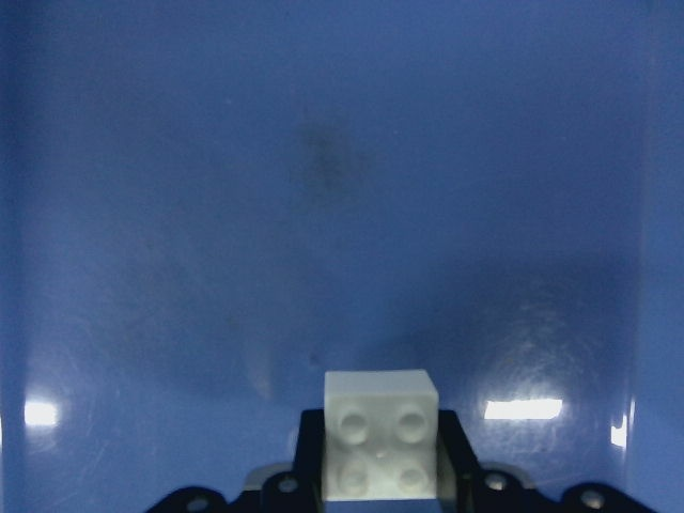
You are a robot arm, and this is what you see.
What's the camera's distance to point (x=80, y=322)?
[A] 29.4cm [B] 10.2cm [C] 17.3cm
C
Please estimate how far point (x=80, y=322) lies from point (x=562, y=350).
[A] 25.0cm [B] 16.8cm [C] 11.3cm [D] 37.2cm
B
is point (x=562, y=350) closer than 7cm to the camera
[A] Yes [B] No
B
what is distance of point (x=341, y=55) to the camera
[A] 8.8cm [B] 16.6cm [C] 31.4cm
B
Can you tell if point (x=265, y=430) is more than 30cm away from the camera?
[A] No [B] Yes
A
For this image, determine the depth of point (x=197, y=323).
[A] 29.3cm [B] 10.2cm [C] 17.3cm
C
